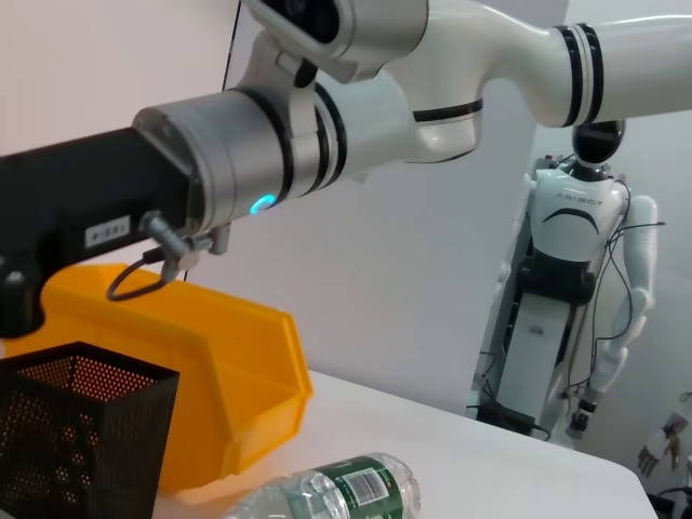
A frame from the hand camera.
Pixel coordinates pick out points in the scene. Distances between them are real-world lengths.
The spot at pixel column 629, row 497 and the spot at pixel column 388, row 210 are 410 millimetres apart.
The depth of the pen holder @ column 76, row 433 is 321 millimetres.
Of the bottle @ column 335, row 492 and the spot at pixel column 212, row 81, the lower depth value goes to the bottle @ column 335, row 492.
